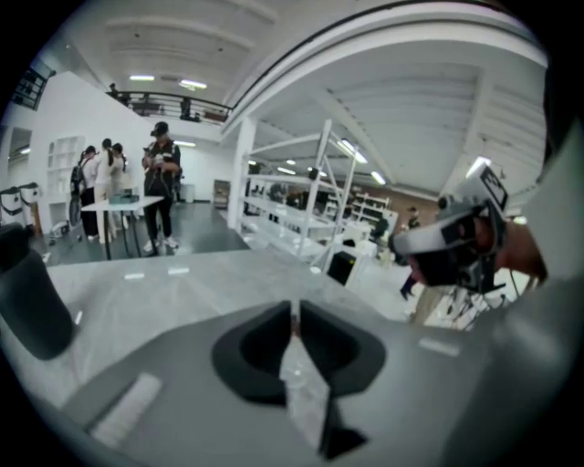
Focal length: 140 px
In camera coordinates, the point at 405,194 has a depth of 4.55 meters.
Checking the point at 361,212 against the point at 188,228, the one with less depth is the point at 188,228.
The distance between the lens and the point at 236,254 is 0.50 meters.
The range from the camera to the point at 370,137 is 2.37 meters.
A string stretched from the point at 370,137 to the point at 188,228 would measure 4.32 meters.
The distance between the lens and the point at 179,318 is 0.21 meters.
